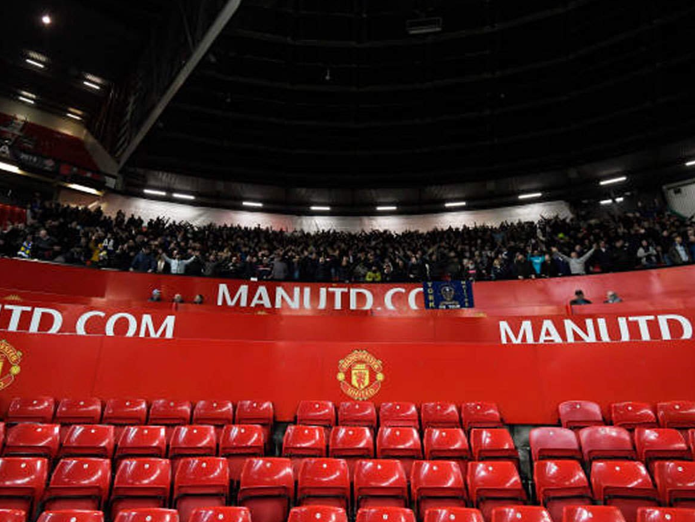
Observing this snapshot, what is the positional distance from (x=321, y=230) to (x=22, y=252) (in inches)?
487

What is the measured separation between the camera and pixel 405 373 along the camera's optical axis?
21.6 ft

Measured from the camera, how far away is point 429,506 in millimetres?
4186

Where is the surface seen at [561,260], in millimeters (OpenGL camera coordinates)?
(5263, 22, -11445)

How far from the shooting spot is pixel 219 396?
634 centimetres

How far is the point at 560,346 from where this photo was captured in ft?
21.1

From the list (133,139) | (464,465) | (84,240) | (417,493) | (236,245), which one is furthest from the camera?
(236,245)

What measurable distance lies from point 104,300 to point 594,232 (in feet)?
45.2

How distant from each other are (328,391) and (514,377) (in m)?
2.55

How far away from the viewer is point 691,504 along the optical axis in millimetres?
3999

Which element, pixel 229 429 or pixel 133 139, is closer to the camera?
pixel 229 429

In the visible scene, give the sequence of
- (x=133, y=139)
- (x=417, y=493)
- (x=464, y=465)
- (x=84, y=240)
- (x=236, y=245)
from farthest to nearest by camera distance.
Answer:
(x=236, y=245) → (x=84, y=240) → (x=133, y=139) → (x=464, y=465) → (x=417, y=493)

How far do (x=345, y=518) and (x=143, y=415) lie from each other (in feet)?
10.8

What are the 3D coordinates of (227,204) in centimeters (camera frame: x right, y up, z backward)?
(-558, 264, -2149)

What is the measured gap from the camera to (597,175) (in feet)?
63.5

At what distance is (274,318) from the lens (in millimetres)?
8563

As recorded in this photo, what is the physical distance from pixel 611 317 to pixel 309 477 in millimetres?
5211

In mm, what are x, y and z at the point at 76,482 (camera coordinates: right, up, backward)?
(-2303, -1881, -3943)

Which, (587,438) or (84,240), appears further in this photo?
(84,240)

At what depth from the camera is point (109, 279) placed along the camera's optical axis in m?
11.0

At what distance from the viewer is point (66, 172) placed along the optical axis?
18.9m

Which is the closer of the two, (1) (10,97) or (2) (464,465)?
(2) (464,465)

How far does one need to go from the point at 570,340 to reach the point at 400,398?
2.72 m
